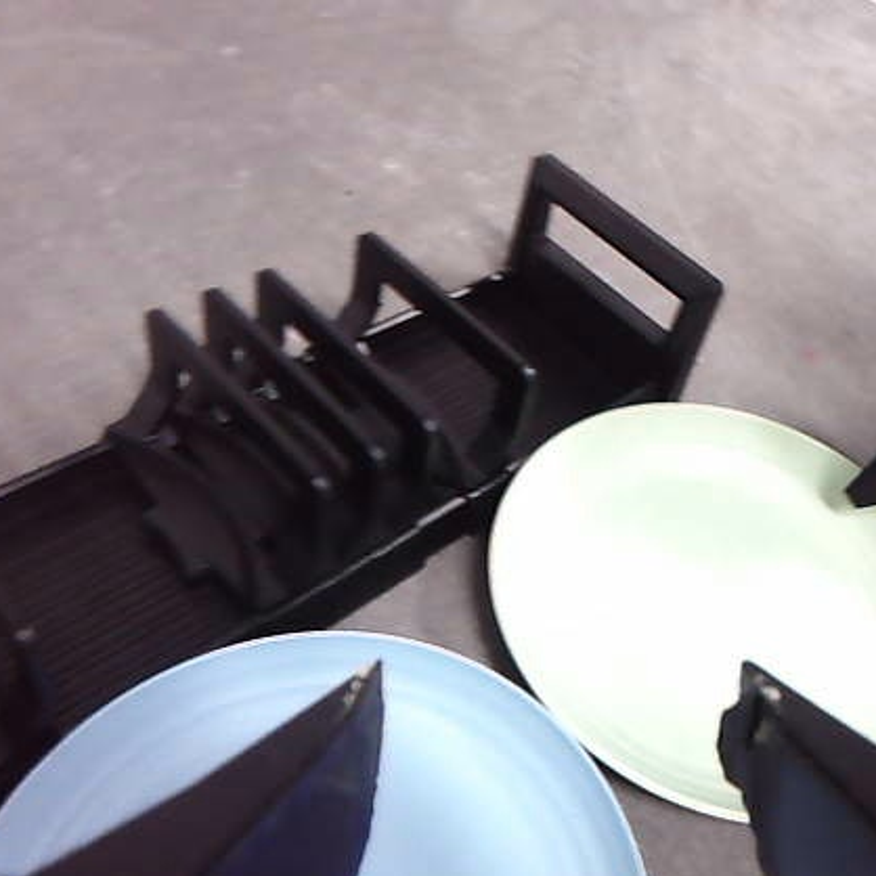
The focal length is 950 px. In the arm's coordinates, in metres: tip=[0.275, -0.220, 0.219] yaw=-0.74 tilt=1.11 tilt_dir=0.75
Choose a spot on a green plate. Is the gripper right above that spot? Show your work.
Green plate: pixel (677, 543)
Where the gripper would land: below the image
Error right in the image: about 0.085 m
Error up in the image: about 0.205 m
Image right, in the arm's axes = (cos(yaw), sin(yaw)) = (cos(-0.74), sin(-0.74)) = (0.738, -0.674)
Image up, in the arm's axes = (-sin(yaw), cos(yaw)) = (0.674, 0.738)
Move = error right * image right + error up * image up = 0.085 * (0.738, -0.674) + 0.205 * (0.674, 0.738) = (0.201, 0.094) m
Goal = tip + move = (0.275, -0.220) + (0.201, 0.094) = (0.476, -0.126) m
Length of the move = sqrt(0.201^2 + 0.094^2) = 0.222 m
Lined up (within 0.02 m)? 0.222 >= 0.02, so no
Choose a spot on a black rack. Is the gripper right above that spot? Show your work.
Black rack: pixel (170, 501)
Where the gripper would land: below the image
Error right in the image: about -0.123 m
Error up in the image: about 0.180 m
Image right, in the arm's axes = (cos(yaw), sin(yaw)) = (cos(-0.74), sin(-0.74)) = (0.738, -0.674)
Image up, in the arm's axes = (-sin(yaw), cos(yaw)) = (0.674, 0.738)
Move = error right * image right + error up * image up = -0.123 * (0.738, -0.674) + 0.180 * (0.674, 0.738) = (0.031, 0.216) m
Goal = tip + move = (0.275, -0.220) + (0.031, 0.216) = (0.306, -0.004) m
Length of the move = sqrt(0.031^2 + 0.216^2) = 0.218 m
Lined up (within 0.02 m)? 0.218 >= 0.02, so no
